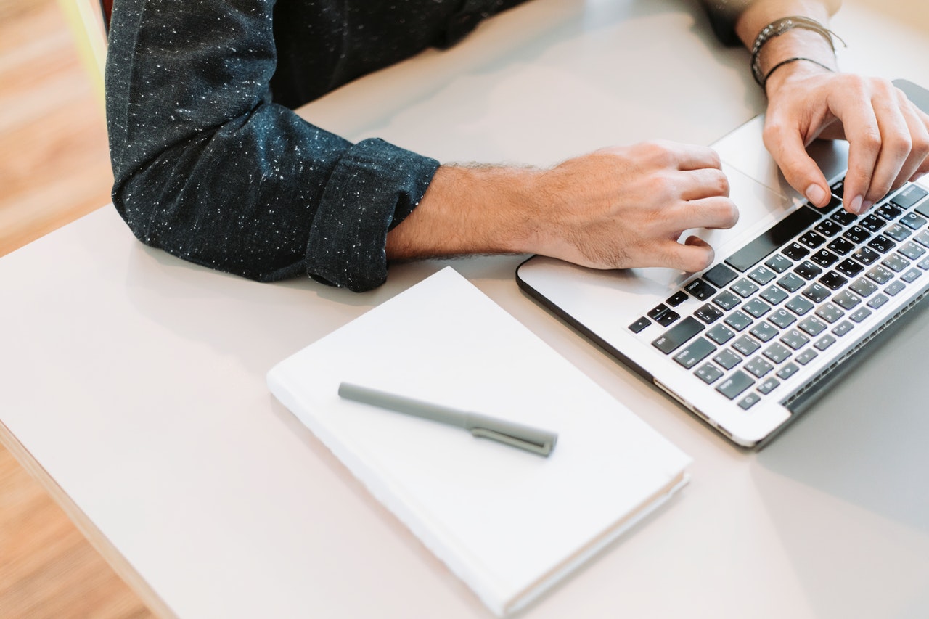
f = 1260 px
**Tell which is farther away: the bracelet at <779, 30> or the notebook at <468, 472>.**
The bracelet

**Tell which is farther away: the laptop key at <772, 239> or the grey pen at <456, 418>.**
The laptop key

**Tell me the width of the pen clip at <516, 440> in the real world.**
~6 millimetres

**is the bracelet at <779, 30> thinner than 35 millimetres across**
No

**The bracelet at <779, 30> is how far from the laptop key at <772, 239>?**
~268 millimetres

